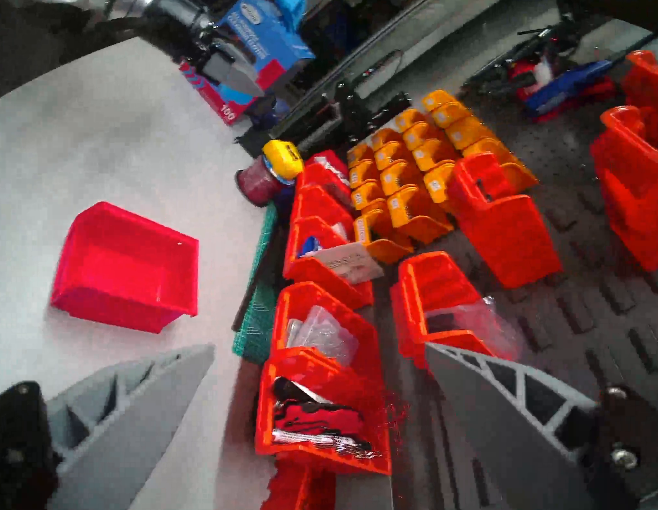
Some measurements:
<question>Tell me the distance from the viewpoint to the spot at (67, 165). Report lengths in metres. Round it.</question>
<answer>0.36 m</answer>
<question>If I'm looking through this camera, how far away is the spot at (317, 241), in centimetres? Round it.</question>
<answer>53 cm</answer>
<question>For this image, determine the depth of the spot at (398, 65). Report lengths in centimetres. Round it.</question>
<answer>124 cm</answer>
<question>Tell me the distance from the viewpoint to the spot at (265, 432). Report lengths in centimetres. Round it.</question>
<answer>29 cm</answer>
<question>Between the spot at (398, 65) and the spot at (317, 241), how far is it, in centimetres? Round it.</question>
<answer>108 cm</answer>
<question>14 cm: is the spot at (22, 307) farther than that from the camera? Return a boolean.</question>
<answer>true</answer>
